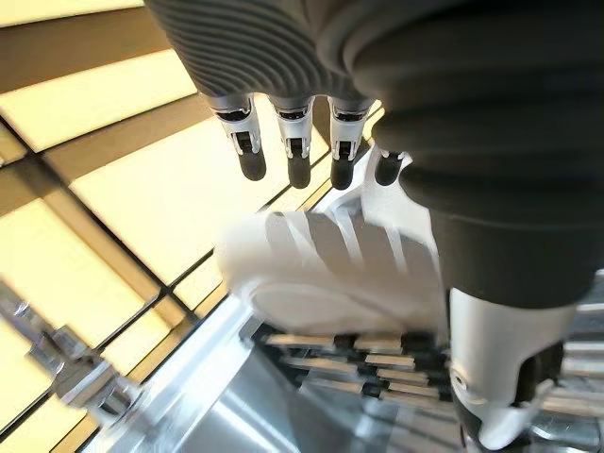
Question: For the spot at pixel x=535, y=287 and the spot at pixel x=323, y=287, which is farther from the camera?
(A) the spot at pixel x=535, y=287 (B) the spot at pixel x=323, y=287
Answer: B

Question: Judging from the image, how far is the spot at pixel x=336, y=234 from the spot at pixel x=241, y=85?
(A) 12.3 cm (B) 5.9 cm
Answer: A

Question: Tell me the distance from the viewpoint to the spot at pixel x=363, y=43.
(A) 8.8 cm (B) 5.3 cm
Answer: B

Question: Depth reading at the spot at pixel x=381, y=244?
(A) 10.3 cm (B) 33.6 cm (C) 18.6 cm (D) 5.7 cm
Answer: C

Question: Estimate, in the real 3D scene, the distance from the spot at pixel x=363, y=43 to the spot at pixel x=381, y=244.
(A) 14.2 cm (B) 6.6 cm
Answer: A

